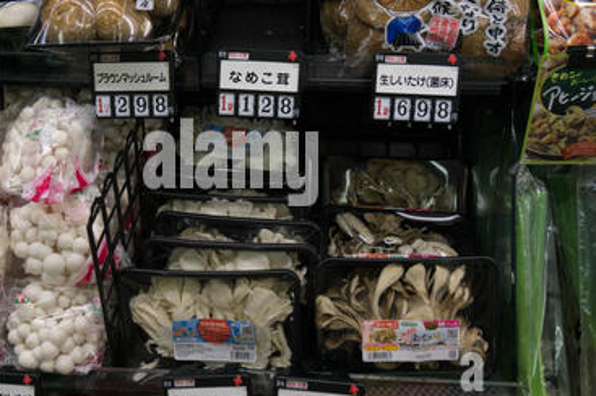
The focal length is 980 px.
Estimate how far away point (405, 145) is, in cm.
133.5
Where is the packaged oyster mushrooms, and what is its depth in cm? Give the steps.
Location: (210, 318)
Opposite edges: (127, 315), (293, 322)
Span in pixels = √((293 − 127)² + (322 − 315)²) = 166 px
True span ≈ 18.0 cm
Distance = focal length × true span ÷ span in pixels = 980 × 18.0 ÷ 166 = 106.3 cm
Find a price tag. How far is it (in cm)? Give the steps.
Location: (317, 395)
Opposite edges: (276, 391), (362, 395)
Span in pixels = √((362 − 276)² + (395 − 391)²) = 86 px
True span ≈ 9.0 cm
Distance = focal length × true span ÷ span in pixels = 980 × 9.0 ÷ 86 = 102.6 cm
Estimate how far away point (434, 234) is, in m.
1.158
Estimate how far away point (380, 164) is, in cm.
126.7
